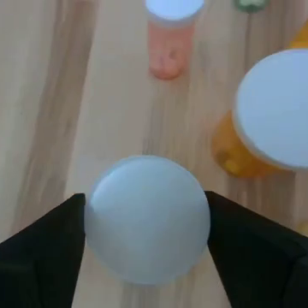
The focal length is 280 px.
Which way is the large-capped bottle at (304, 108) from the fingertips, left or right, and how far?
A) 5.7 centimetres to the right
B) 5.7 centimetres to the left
A) 5.7 centimetres to the right

